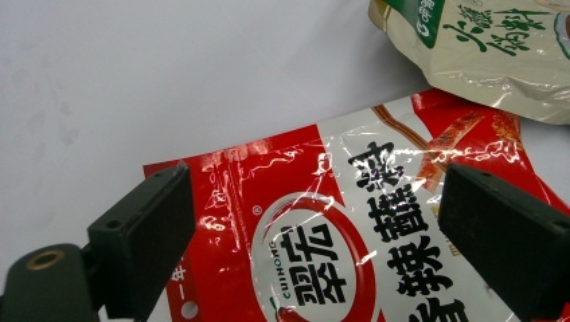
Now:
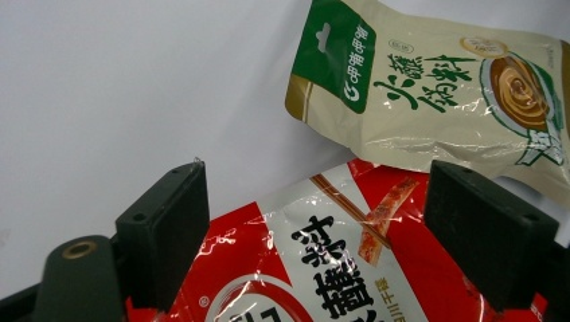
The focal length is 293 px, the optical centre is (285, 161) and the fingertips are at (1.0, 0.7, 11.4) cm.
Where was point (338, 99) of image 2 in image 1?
[412, 28]
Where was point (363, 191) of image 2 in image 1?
[426, 122]
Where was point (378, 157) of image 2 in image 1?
[448, 87]
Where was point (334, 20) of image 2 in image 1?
out of view
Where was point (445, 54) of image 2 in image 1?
[517, 7]
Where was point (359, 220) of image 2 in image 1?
[420, 147]
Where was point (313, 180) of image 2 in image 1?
[375, 110]
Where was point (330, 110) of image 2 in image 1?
[404, 34]
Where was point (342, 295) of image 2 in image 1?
[395, 220]
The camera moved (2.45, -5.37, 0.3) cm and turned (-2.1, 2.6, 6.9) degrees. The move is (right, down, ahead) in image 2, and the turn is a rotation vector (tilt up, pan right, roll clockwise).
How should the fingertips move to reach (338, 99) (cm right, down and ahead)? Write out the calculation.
Same point in image 1: (412, 28)
Lens distortion: small
Without the rotation = (412, 28) rotated by (2.1, -2.6, -6.9) degrees = (381, 4)
Disparity in y = 4 - 99 = -95 px
Pixels from centre = 4 - 161 = -157 px
Depth = (focal length × move down - pixels from centre × move ahead) / disparity = (293 × (-5.37) - (-157) × 0.3) / (-95) = (-1573.41 - (-47.1)) / (-95) = -1526.31 / (-95) = 16.1 cm
Right of the camera = (x - centre x) × depth / focal length = (338 - 285) × 16.1 / 293 = 2.9 cm
Down from the camera = (y - centre y) × depth / focal length = (99 - 161) × 16.1 / 293 = -3.4 cm
From the fingertips = (right, down, depth) - fingertips = (2.9, -3.4, 16.1) - (1.0, 0.7, 11.4) = (1.9, -4.1, 4.7) cm
Between the fingers? no
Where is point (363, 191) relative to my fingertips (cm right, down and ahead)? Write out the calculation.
Same point in image 1: (426, 122)
Lens distortion: small
Without the rotation = (426, 122) rotated by (2.1, -2.6, -6.9) degrees = (405, 96)
Disparity in y = 96 - 191 = -95 px
Pixels from centre = 96 - 161 = -65 px
Depth = (focal length × move down - pixels from centre × move ahead) / disparity = (293 × (-5.37) - (-65) × 0.3) / (-95) = (-1573.41 - (-19.5)) / (-95) = -1553.91 / (-95) = 16.4 cm
Right of the camera = (x - centre x) × depth / focal length = (363 - 285) × 16.4 / 293 = 4.4 cm
Down from the camera = (y - centre y) × depth / focal length = (191 - 161) × 16.4 / 293 = 1.7 cm
From the fingertips = (right, down, depth) - fingertips = (4.4, 1.7, 16.4) - (1.0, 0.7, 11.4) = (3.4, 1.0, 5.0) cm
Between the fingers? no
